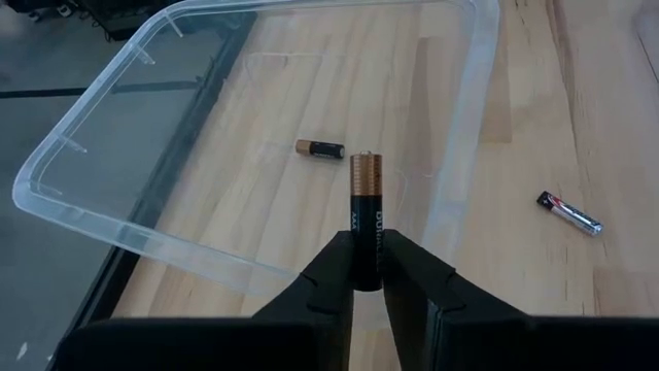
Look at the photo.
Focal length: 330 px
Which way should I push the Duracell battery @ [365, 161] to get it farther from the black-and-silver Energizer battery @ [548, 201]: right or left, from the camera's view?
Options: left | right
left
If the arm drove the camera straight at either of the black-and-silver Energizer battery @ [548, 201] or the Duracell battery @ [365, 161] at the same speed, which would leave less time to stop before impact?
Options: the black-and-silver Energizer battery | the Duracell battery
the Duracell battery
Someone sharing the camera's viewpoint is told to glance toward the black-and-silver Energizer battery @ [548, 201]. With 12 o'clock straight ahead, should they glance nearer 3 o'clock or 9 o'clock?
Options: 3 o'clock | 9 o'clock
3 o'clock
